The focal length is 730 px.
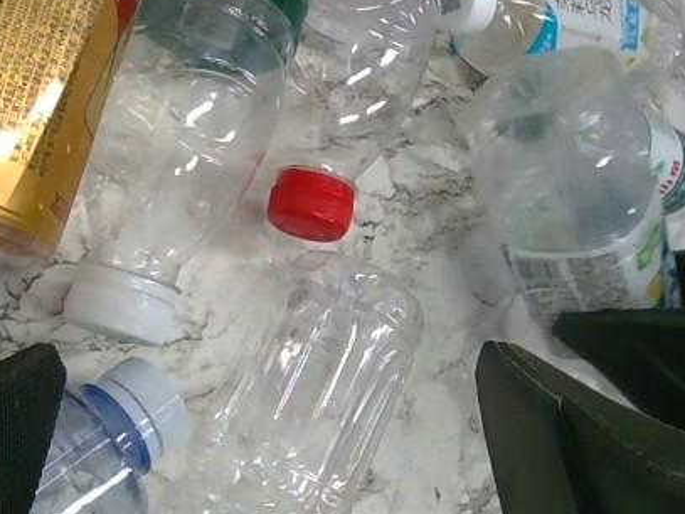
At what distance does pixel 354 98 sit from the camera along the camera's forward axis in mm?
314

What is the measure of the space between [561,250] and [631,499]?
0.255m

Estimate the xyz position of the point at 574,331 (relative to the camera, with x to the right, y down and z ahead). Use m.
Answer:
(0.108, 0.035, 0.346)

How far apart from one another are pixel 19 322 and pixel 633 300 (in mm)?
260

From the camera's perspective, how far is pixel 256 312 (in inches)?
11.78

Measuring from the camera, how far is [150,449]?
21.9 cm

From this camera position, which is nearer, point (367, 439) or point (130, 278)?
point (130, 278)

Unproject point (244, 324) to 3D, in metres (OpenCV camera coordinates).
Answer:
(-0.040, 0.027, 0.295)

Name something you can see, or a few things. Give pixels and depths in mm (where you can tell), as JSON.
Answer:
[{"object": "clear red-capped bottle", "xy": [362, 64]}, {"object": "bluish white-capped bottle", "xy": [88, 477], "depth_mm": 196}]

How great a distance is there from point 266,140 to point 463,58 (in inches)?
7.77

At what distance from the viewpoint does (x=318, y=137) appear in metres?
0.330

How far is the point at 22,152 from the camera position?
0.167 metres

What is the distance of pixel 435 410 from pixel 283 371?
0.367ft

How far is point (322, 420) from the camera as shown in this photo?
1.057 feet

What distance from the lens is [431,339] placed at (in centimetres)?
38.6

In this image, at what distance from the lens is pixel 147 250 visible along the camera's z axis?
237 millimetres

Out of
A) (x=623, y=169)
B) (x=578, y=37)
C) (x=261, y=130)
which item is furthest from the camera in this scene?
(x=578, y=37)

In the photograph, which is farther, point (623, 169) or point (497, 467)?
point (623, 169)
